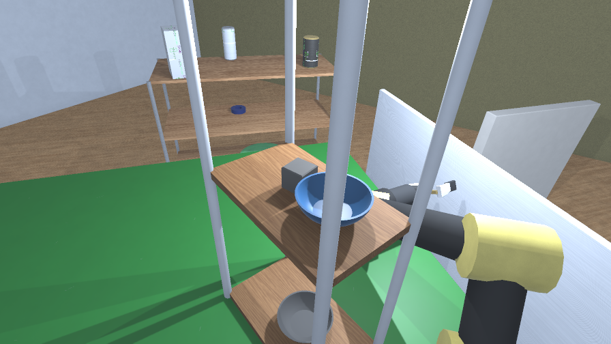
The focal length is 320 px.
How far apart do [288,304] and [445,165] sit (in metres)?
0.601

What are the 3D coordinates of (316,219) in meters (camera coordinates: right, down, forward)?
(0.013, 0.056, 0.379)

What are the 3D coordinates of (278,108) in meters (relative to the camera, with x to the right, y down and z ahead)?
(-0.134, -0.317, 1.591)

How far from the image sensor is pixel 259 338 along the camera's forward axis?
1.979 ft

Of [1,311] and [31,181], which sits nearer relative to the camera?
[1,311]

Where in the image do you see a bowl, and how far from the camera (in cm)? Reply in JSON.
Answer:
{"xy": [299, 316], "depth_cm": 62.8}

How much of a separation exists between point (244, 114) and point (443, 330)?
1247 mm

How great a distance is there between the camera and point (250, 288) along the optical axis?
0.681 m

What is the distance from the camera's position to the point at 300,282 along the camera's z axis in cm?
69.8

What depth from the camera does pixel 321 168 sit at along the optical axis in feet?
1.702

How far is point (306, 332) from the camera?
0.602 m

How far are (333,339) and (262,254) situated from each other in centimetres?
26.4

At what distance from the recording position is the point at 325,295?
1.079ft

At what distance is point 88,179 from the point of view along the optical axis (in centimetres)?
100.8

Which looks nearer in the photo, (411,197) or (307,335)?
(307,335)

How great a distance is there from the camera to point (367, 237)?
393 mm

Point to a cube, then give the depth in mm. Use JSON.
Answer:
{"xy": [296, 173], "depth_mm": 439}

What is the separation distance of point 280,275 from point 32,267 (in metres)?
0.562

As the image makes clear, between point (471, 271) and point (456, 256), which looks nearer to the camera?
point (471, 271)
